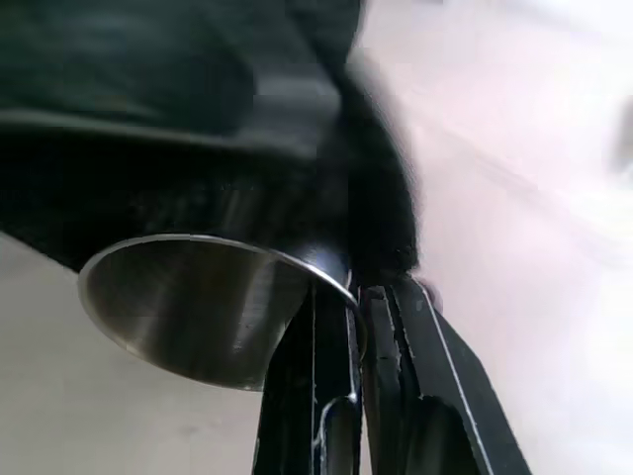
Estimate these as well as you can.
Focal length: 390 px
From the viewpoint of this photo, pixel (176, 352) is 9.9 centimeters away.
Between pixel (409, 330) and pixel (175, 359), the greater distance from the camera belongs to pixel (175, 359).
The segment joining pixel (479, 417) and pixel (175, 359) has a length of 7.2 centimeters.
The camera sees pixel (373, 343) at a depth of 6.8 centimeters.
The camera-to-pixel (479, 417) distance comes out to 5.6 centimeters.
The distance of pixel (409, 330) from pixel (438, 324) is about 0.6 centimeters.
